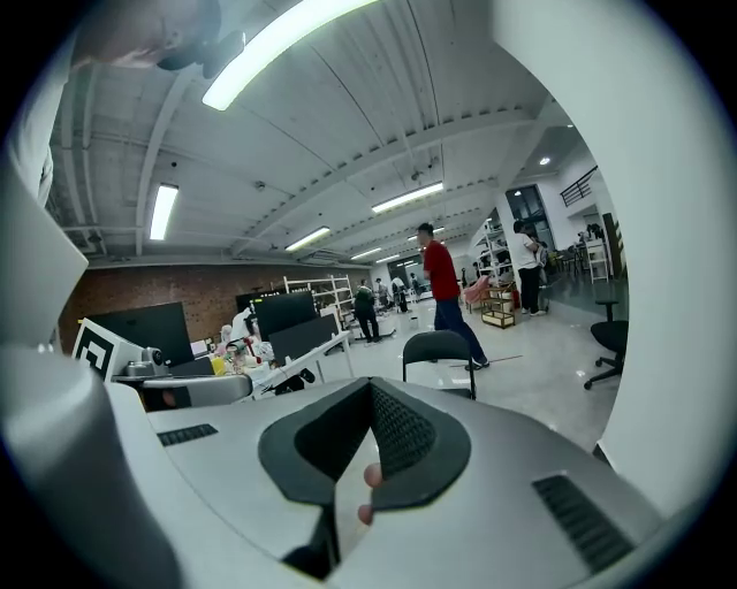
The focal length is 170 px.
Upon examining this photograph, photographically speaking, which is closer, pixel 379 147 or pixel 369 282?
pixel 379 147

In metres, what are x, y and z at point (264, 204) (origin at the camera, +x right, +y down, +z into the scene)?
(-1.706, -1.386, 2.317)

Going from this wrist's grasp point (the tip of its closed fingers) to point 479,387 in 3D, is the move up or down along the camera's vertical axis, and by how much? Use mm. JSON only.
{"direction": "down", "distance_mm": 915}

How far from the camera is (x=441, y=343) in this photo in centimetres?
105.2

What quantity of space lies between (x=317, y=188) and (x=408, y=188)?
173.9cm

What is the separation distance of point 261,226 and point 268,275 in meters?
1.835

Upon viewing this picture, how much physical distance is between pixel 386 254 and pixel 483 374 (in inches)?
167.70

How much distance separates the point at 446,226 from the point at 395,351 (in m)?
4.021

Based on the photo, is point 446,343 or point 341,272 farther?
point 341,272

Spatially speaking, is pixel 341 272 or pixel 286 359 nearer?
pixel 286 359

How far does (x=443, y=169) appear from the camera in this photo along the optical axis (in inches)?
99.23

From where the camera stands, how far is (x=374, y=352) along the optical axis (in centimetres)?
318.4

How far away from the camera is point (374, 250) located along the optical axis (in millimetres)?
5221

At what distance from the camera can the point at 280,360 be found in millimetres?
1110

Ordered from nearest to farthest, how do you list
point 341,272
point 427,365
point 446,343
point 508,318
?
1. point 446,343
2. point 427,365
3. point 508,318
4. point 341,272

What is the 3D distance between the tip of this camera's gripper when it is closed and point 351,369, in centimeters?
202.7

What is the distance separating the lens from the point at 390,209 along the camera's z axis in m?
3.872

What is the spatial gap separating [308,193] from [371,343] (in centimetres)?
313.4

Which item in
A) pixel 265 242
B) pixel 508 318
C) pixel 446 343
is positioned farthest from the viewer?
pixel 265 242

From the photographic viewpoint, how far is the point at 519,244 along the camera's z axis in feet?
8.584

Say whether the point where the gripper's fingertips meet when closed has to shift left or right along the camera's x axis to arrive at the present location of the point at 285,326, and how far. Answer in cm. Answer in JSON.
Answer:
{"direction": "left", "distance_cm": 71.0}

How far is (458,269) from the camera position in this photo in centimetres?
513.0

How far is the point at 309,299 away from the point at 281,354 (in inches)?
24.90

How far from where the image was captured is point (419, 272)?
5.333 metres

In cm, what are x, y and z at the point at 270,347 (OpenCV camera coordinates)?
(-73.3, 40.3, 111.0)

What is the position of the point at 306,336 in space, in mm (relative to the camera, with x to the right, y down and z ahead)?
(-555, 379, 1397)

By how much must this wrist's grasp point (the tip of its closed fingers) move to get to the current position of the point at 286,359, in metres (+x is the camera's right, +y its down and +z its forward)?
(-0.623, 0.442, 1.042)
